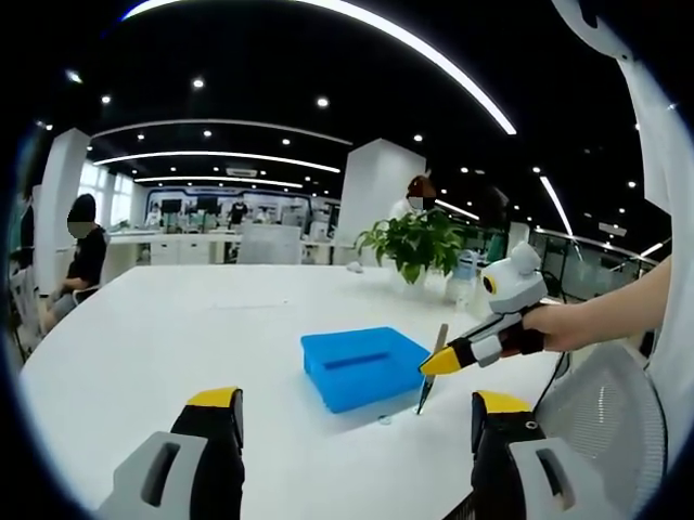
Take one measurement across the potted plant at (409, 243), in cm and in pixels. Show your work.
Physical span: about 23.2 cm
Endpoints: (403, 217), (419, 279)
Span in the image = sqrt((419 - 403)^2 + (279 - 217)^2) = 64 px
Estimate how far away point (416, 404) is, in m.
0.28
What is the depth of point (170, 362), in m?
0.25
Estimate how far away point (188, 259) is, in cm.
198.8
